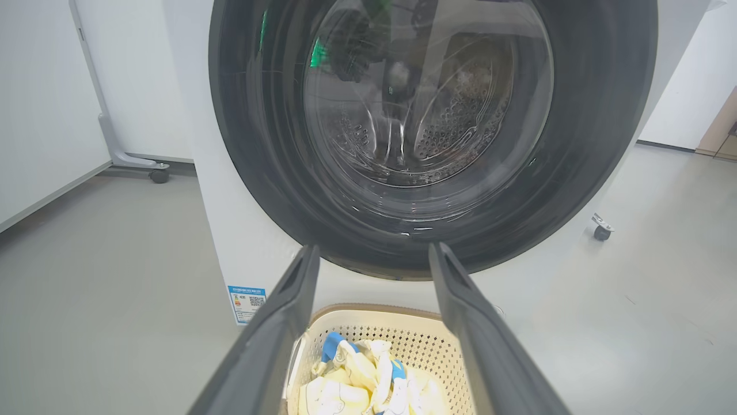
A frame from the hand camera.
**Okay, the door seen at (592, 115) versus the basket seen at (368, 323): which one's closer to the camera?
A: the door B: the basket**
A: the door

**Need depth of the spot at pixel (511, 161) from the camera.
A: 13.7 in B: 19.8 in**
A: 13.7 in

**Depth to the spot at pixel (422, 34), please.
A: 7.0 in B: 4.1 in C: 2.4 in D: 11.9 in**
D: 11.9 in

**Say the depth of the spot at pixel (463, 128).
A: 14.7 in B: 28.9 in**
A: 14.7 in

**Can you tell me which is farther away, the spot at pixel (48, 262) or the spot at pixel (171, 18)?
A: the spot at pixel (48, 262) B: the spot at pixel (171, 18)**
A: the spot at pixel (48, 262)

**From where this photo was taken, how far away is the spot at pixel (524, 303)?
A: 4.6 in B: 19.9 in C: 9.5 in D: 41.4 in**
B: 19.9 in

